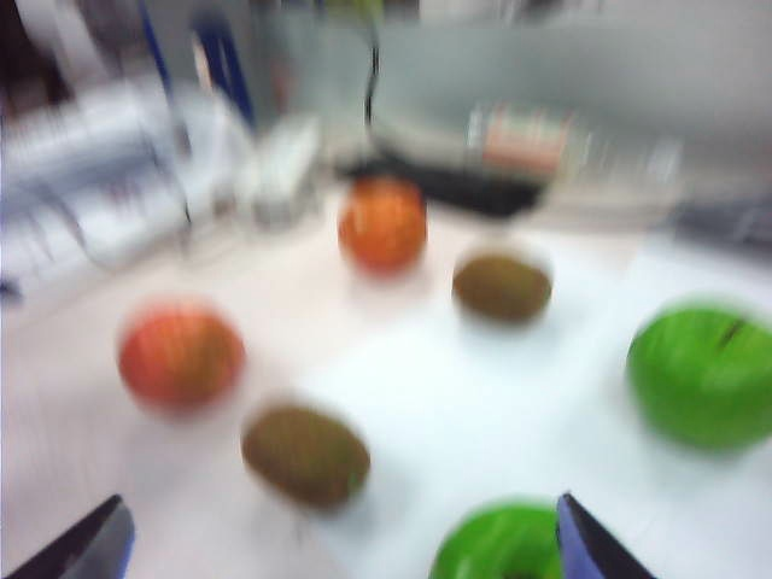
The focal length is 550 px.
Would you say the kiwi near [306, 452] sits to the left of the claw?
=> yes
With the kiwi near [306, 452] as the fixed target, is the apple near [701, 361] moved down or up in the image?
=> down
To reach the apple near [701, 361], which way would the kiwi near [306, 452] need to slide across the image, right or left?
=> right
